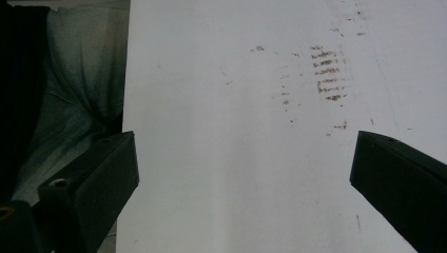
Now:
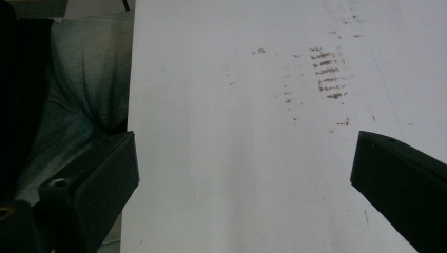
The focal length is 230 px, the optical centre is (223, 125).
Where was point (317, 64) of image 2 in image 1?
[318, 64]
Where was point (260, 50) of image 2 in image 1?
[259, 47]
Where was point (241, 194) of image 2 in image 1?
[235, 196]
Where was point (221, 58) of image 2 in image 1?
[219, 56]
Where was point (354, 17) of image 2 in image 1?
[359, 13]
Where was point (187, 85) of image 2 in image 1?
[183, 84]
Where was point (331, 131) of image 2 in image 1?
[328, 134]
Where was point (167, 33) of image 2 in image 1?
[163, 28]
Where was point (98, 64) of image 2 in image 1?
[96, 56]
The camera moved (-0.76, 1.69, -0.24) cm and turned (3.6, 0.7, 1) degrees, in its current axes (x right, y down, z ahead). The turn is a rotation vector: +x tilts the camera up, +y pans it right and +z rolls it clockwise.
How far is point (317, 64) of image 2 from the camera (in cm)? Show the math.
Match in image 1: (318, 64)
Lens distortion: small
Corrected for the turn = (318, 64) rotated by (-3.6, -0.7, -1) degrees = (312, 78)
Parallax in y = 78 - 64 = 14 px
Pixels from centre = 78 - 125 = -47 px
Depth = (focal length · move down - pixels from centre · move ahead) / parallax = (230 · 1.69 - (-47) · (-0.24)) / 14 = (388.7 - 11.28) / 14 = 377.42 / 14 = 27.0 cm
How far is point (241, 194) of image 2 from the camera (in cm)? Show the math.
Match in image 1: (235, 196)
Lens distortion: small
Corrected for the turn = (235, 196) rotated by (-3.6, -0.7, -1) degrees = (234, 212)
Parallax in y = 212 - 194 = 18 px
Pixels from centre = 212 - 125 = 87 px
Depth = (focal length · move down - pixels from centre · move ahead) / parallax = (230 · 1.69 - 87 · (-0.24)) / 18 = (388.7 - (-20.88)) / 18 = 409.58 / 18 = 22.8 cm
